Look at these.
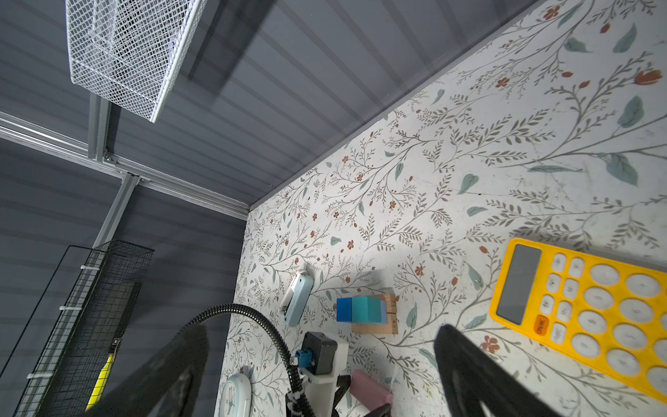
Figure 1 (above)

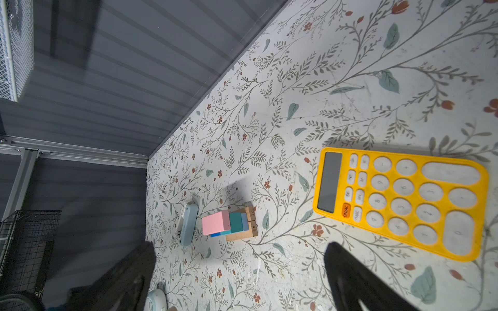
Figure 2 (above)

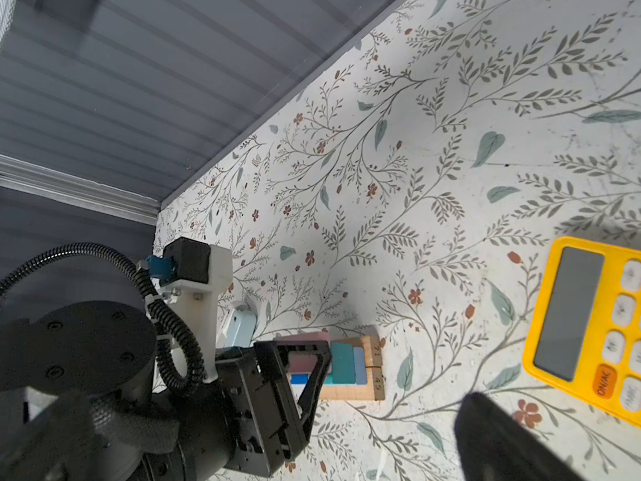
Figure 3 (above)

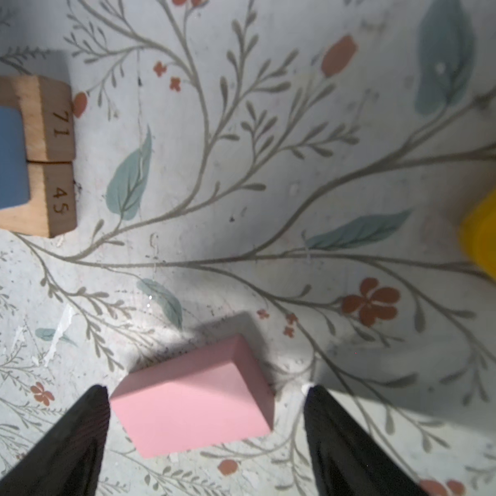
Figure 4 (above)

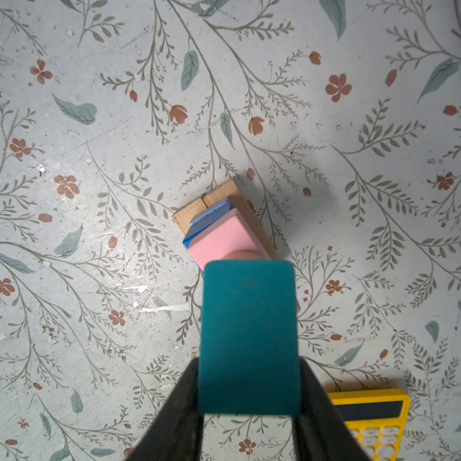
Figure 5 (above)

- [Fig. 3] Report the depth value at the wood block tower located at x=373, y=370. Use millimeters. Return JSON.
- {"result_mm": 329}
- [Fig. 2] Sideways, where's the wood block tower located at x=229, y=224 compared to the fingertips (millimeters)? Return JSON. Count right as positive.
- {"right_mm": -16}
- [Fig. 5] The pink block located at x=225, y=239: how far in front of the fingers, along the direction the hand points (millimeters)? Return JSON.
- {"result_mm": 46}
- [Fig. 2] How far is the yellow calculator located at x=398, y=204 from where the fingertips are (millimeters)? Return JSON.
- {"result_mm": 189}
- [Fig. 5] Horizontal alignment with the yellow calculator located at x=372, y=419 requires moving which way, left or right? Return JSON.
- {"result": "right"}
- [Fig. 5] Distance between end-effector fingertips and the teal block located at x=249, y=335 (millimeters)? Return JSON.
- {"result_mm": 25}
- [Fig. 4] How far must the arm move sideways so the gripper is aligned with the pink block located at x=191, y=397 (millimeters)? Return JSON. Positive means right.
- {"right_mm": -5}
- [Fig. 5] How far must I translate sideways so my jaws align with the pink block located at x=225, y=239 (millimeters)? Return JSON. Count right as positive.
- {"right_mm": -10}
